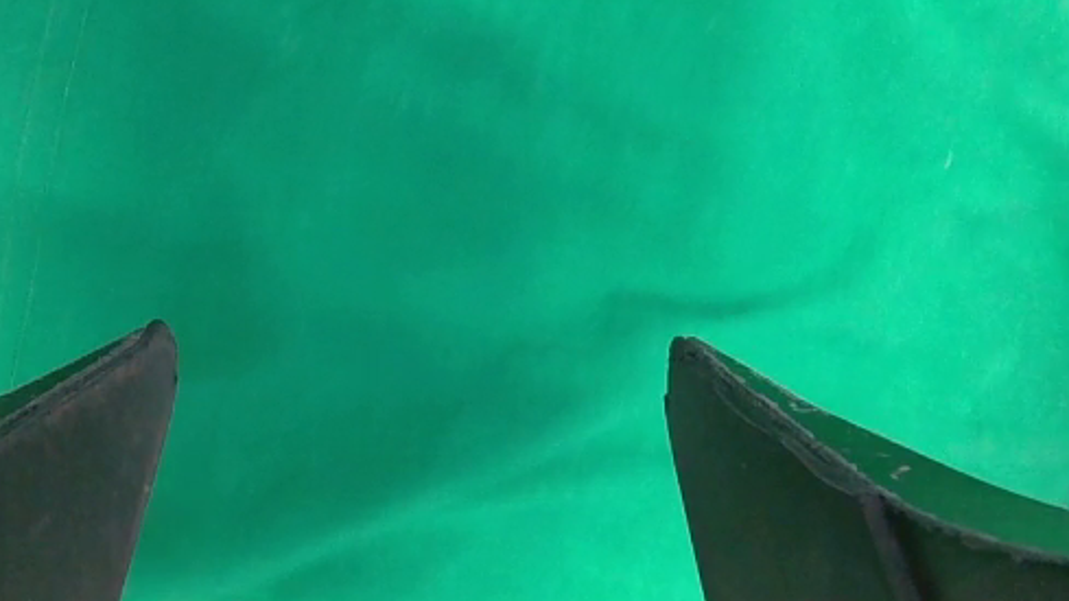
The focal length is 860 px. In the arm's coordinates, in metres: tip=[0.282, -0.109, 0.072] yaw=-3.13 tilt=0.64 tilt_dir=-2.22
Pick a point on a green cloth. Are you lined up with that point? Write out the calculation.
Green cloth: at (447, 64)
Going straight down, the gripper lands at: (319, 235)
Error right in the picture ≈ 0.031 m
Error up in the picture ≈ 0.039 m
Picture right, in the arm's axes = (cos(yaw), sin(yaw)) = (cos(-3.13), sin(-3.13)) = (-1.000, -0.012)
Picture up, in the arm's axes = (-sin(yaw), cos(yaw)) = (0.012, -1.000)
Move = error right × picture right + error up × picture up = 0.031 × (-1.000, -0.012) + 0.039 × (0.012, -1.000) = (-0.031, -0.039) m
Target = tip + move = (0.282, -0.109) + (-0.031, -0.039) = (0.251, -0.148) m
Distance to move = √((-0.031)² + (-0.039)²) = 0.050 m
Lined up (within 0.02 m)? 0.050 ≥ 0.02, so no
